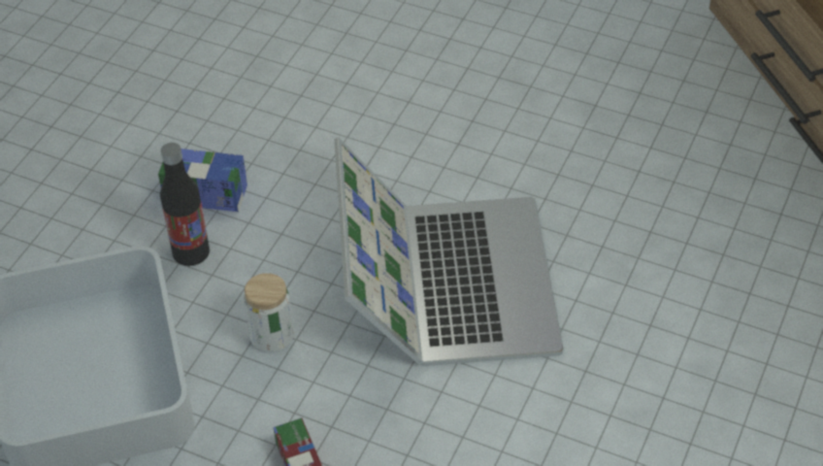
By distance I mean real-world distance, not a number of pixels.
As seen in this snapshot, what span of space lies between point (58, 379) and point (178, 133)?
1.742 ft

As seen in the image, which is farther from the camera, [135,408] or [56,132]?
[56,132]

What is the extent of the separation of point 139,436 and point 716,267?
0.921 m

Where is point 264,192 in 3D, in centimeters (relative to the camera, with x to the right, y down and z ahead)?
(-24.2, -6.6, 246.8)

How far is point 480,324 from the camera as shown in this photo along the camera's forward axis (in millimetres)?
2260

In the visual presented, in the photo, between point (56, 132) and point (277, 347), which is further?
point (56, 132)

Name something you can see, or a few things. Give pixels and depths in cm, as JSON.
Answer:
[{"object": "box", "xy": [215, 178], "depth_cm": 239.3}, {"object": "bottle", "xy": [182, 210], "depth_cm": 226.9}]

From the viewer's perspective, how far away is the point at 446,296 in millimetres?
2299

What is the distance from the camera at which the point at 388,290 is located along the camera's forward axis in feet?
7.272

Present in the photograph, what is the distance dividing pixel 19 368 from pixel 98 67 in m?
0.667

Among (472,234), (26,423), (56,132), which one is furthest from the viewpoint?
(56,132)

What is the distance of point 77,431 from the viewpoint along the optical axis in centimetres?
206.0

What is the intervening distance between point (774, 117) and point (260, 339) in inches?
38.38

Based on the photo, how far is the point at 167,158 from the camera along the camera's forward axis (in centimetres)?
220.6

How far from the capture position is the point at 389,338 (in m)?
2.167

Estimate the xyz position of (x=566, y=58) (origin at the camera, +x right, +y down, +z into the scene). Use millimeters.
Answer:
(275, -310, 2670)

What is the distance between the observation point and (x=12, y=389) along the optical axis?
2.210m

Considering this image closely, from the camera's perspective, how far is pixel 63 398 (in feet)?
7.209
